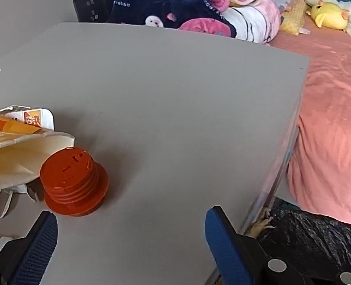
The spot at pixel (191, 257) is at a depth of 0.139 m.
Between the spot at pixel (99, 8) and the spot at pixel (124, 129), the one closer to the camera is the spot at pixel (124, 129).
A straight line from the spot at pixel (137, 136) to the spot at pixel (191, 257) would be 0.110 m long.
